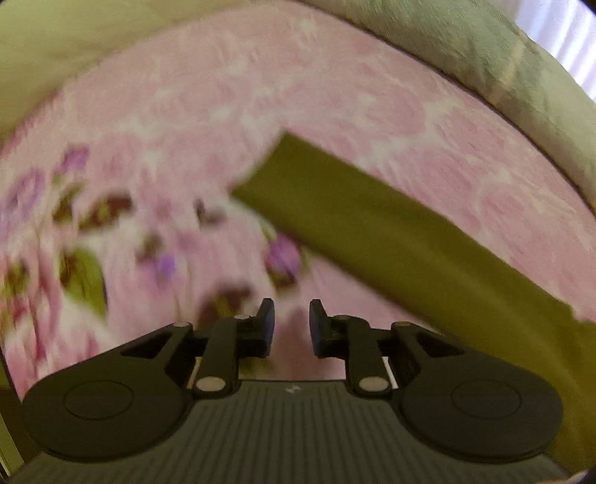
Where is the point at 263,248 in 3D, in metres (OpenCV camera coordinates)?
(-0.022, 0.008, 0.209)

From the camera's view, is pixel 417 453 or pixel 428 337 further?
pixel 428 337

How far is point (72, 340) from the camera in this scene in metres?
0.157

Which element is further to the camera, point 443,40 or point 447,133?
point 443,40

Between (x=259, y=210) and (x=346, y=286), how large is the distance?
91 millimetres

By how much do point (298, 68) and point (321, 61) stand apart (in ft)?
0.152

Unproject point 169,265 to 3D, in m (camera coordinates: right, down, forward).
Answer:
(-0.093, 0.021, 0.196)

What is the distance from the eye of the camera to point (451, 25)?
328 mm

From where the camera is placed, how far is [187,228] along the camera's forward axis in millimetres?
213

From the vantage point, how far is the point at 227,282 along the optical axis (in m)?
0.194

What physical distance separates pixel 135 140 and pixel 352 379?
309 millimetres

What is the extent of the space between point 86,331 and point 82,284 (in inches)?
1.59

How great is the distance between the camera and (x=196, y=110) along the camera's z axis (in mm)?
287

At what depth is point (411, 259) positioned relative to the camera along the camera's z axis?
0.681 feet

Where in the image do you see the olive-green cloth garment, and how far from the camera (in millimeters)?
[391, 238], 215 millimeters

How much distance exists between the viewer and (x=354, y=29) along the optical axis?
0.444m

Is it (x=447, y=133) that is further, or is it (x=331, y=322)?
(x=447, y=133)

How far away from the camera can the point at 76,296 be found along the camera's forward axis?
174 mm
